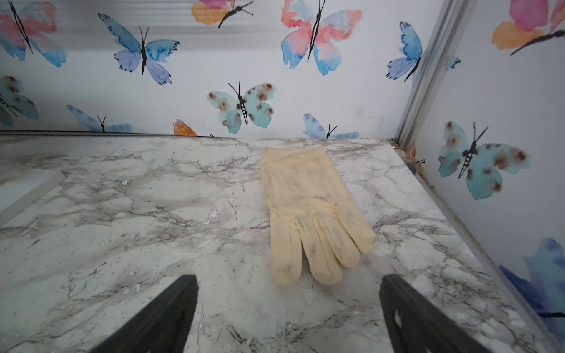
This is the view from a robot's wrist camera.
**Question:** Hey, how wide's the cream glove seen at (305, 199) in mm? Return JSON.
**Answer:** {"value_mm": 127}

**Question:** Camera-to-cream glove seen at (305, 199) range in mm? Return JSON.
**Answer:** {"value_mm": 296}

